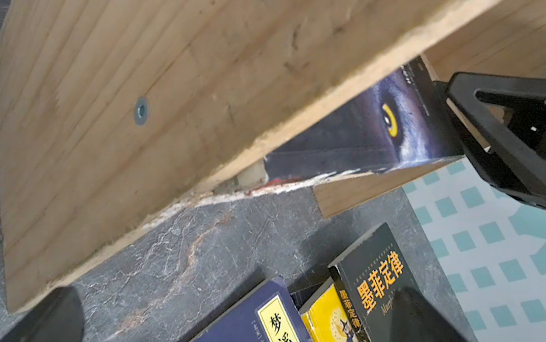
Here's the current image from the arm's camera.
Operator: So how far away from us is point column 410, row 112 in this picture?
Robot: 230 mm
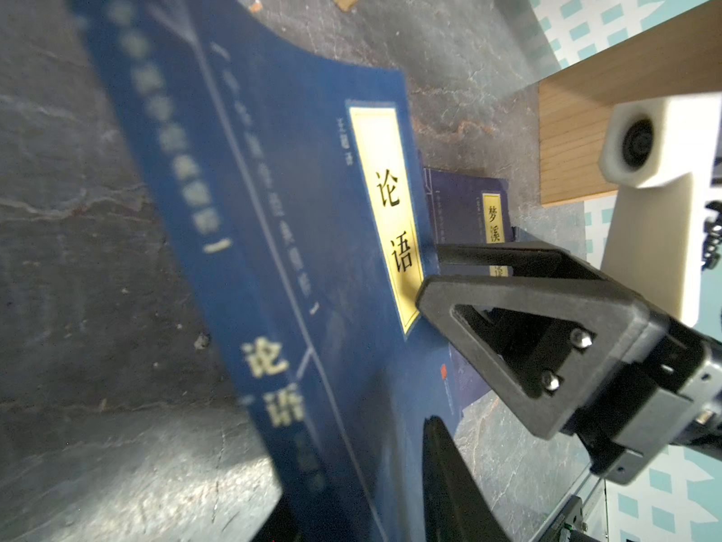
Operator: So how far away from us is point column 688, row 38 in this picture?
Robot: 330 mm
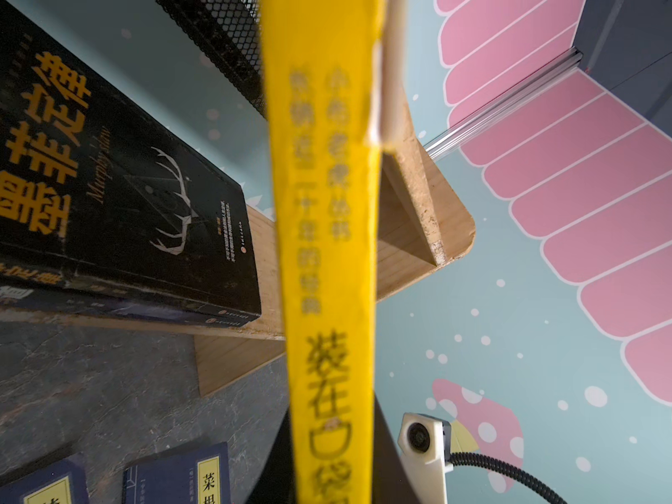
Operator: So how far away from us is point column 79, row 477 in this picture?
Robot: 281 mm
